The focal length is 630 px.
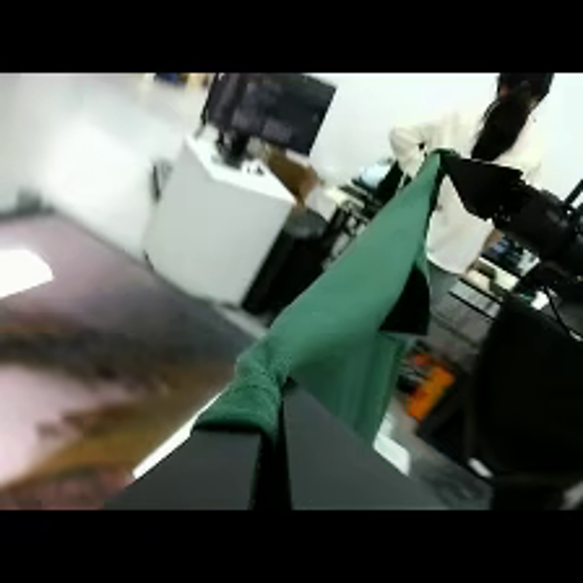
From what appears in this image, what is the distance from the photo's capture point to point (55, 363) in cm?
95.2

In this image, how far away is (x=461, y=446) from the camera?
1933mm

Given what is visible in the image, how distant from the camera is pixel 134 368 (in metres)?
1.03

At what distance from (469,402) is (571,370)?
309 millimetres

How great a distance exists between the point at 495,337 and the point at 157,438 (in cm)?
119.7

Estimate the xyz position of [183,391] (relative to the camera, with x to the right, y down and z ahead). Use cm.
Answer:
(-14.8, 15.1, 104.7)

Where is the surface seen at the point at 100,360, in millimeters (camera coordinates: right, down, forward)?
(-276, 95, 1008)

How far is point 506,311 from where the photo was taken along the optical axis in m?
1.77

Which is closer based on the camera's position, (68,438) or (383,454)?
(68,438)

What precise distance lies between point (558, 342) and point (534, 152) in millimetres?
722

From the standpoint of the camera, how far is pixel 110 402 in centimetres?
93.6

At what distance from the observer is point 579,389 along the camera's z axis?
65.45 inches

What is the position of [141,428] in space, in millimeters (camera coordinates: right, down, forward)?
(-191, 187, 921)

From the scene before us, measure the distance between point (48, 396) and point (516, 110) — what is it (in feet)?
5.17

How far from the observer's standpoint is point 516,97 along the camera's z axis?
1.82 m

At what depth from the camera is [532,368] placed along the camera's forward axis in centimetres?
173.8

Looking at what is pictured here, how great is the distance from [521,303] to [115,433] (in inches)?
49.93

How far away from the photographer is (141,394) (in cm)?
98.7

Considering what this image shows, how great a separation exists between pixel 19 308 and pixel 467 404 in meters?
1.34
